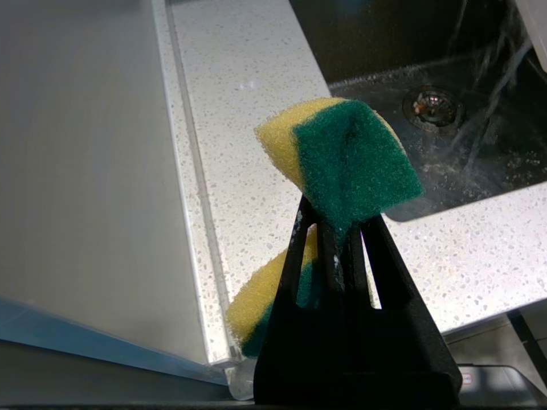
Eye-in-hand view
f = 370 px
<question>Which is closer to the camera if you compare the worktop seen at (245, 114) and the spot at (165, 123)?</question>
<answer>The spot at (165, 123).</answer>
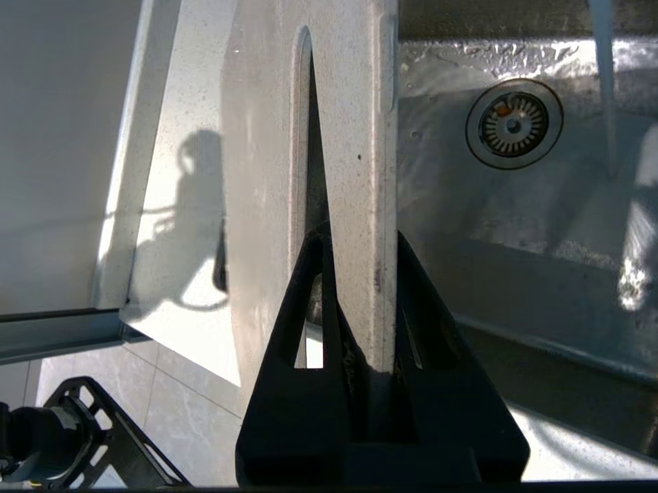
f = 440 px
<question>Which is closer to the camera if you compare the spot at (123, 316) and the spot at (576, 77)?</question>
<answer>The spot at (576, 77).</answer>
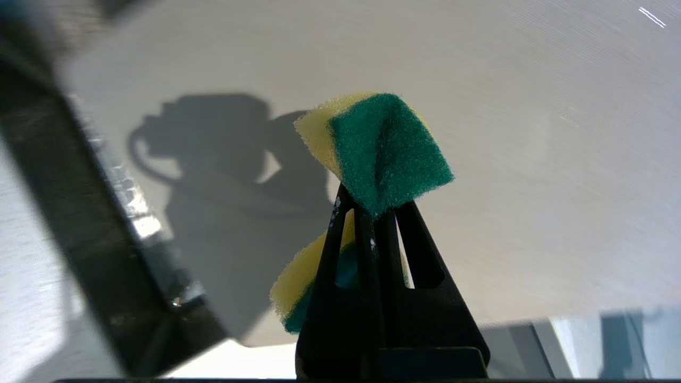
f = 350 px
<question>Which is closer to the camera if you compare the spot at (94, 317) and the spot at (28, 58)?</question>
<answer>The spot at (94, 317).</answer>
